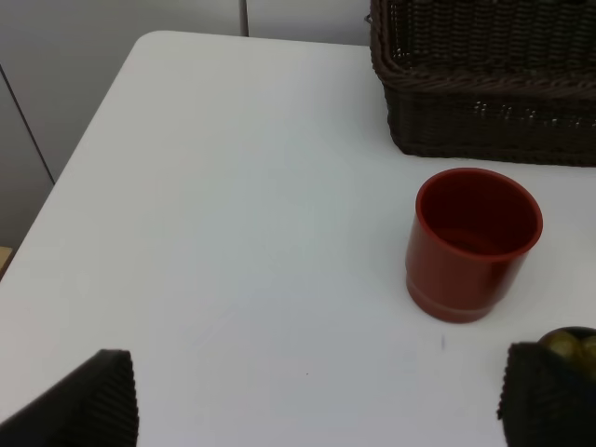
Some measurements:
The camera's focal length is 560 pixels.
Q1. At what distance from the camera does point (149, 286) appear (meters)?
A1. 0.421 m from the camera.

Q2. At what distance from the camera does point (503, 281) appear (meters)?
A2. 0.369 m from the camera.

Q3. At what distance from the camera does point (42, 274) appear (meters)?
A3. 0.425 m from the camera.

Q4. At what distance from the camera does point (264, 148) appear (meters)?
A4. 0.522 m from the camera.

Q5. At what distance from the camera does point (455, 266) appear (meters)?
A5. 0.355 m from the camera.

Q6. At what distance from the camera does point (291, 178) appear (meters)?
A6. 0.499 m from the camera.

